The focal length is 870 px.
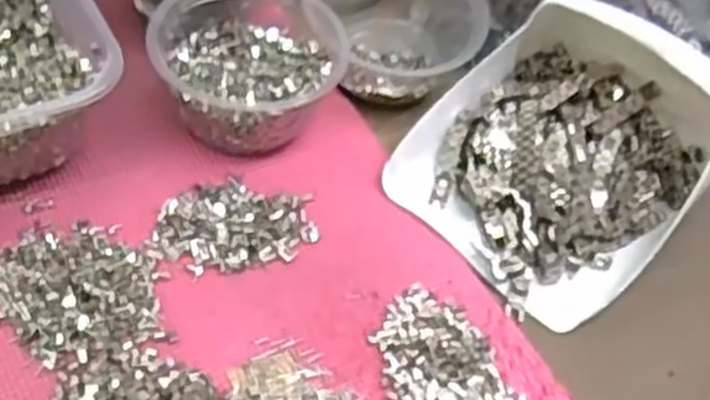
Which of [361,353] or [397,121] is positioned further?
[397,121]

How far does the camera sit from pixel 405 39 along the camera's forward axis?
642 millimetres

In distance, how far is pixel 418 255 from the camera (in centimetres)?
50.5

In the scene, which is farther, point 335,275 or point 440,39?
point 440,39

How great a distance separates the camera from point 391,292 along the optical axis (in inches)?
19.01

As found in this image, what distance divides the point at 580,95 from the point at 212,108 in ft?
0.752

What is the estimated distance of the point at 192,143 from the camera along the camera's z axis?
0.531 meters

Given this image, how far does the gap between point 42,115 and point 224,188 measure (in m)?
0.112

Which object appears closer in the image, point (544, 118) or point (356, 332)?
point (356, 332)

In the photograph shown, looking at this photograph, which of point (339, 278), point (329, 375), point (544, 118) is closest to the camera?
point (329, 375)

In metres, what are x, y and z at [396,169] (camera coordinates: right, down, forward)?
(0.024, -0.018, 0.535)

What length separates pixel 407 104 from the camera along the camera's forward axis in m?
0.582

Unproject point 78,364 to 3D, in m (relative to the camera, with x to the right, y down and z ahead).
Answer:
(-0.138, 0.082, 0.418)

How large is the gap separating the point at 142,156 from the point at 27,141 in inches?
3.23

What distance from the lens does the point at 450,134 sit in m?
0.557

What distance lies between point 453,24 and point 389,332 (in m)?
0.239

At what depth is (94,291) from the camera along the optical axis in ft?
1.453

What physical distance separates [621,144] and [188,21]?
0.278 meters

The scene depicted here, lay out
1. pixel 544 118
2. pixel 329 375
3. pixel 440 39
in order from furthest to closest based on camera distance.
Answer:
pixel 440 39, pixel 544 118, pixel 329 375

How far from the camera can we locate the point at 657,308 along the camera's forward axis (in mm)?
521

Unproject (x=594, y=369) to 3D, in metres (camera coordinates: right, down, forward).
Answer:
(0.130, 0.093, 0.490)

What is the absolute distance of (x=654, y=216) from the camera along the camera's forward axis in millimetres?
557

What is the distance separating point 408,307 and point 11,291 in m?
0.213
